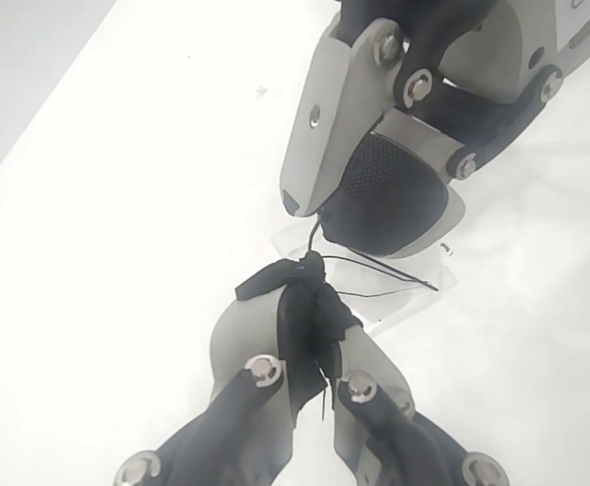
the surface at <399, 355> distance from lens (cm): 24
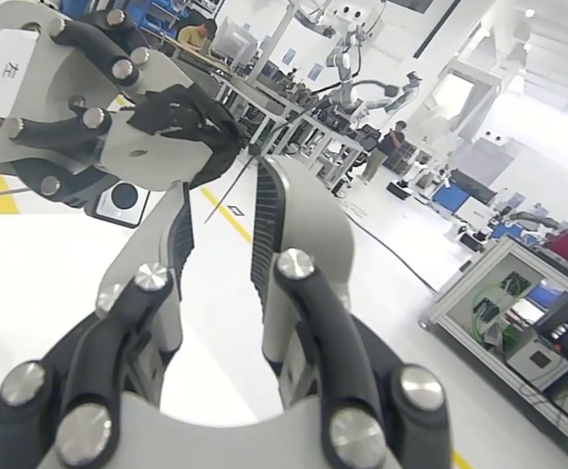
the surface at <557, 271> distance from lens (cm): 272
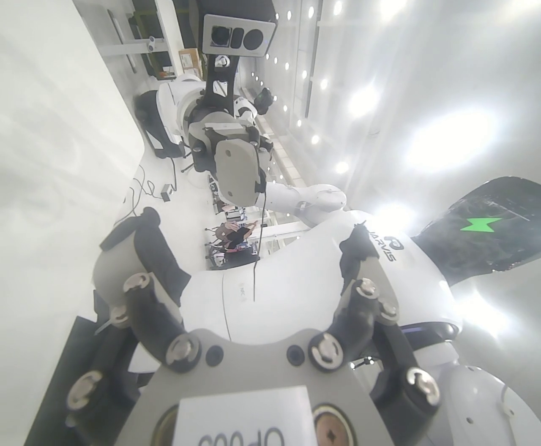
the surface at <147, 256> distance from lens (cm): 8
